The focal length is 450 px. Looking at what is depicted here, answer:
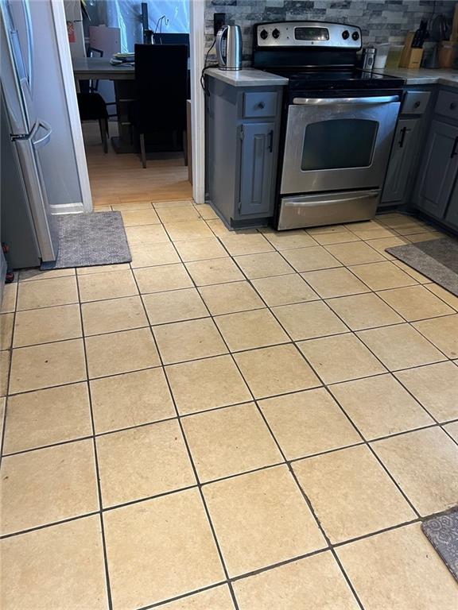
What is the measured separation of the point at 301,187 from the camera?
2762 millimetres

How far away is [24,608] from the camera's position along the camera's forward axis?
1.05 metres

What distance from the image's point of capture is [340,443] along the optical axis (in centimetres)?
147

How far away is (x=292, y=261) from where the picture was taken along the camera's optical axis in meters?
2.58

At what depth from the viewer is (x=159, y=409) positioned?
158cm

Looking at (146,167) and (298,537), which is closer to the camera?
(298,537)

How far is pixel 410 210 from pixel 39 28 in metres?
2.60

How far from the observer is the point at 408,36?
122 inches

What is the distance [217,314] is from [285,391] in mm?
580

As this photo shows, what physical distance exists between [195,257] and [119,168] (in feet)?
6.40

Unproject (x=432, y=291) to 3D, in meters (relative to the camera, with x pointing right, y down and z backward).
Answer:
(1.05, -0.07, -2.34)

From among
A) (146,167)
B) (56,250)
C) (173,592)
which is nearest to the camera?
(173,592)

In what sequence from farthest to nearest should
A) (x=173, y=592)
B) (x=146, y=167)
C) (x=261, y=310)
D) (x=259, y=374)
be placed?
(x=146, y=167) → (x=261, y=310) → (x=259, y=374) → (x=173, y=592)

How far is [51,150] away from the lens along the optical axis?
9.41ft

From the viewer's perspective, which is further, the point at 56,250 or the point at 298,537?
the point at 56,250

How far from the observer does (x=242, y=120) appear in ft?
8.20

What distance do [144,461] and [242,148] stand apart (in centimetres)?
184

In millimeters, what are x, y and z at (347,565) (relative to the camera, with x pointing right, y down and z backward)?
(298, 658, -1146)

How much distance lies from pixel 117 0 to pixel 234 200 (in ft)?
15.5

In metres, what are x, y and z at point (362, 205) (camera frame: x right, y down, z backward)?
(0.89, -0.66, -3.00)

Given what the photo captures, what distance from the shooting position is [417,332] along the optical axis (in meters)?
2.03

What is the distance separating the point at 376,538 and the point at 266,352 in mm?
827
